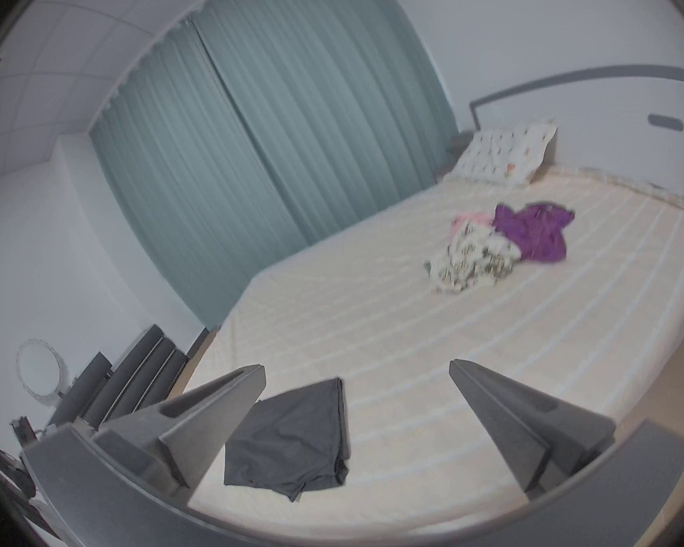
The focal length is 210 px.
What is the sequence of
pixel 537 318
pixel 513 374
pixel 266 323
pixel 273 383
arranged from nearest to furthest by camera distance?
pixel 513 374 → pixel 537 318 → pixel 273 383 → pixel 266 323

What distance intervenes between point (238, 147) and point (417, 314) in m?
1.798

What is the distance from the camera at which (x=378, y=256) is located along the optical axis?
0.868 meters

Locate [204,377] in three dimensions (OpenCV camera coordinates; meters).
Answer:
(-0.564, 0.427, 0.718)

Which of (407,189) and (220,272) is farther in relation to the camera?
(220,272)

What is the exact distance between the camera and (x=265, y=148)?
1453 mm

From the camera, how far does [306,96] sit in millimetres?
1268

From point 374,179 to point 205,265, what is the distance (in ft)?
6.075

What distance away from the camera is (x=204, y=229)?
176.2 centimetres

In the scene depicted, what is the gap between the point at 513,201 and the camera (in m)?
0.657

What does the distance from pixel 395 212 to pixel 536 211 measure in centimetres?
82.4

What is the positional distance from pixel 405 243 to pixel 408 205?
515 millimetres

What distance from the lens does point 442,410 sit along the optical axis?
11.89 inches

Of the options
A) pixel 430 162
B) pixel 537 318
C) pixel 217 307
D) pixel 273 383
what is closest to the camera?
pixel 537 318

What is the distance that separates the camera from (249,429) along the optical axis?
40.9 centimetres

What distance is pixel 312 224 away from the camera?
5.800 ft

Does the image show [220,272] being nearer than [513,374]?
No

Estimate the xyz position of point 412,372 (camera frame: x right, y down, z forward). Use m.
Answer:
(0.143, 0.204, 0.392)

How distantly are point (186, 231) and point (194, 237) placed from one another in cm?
11.2

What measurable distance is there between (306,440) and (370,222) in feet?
3.938

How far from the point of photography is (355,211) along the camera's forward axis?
1723mm

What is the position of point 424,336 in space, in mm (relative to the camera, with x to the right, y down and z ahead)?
(188, 147, 448)
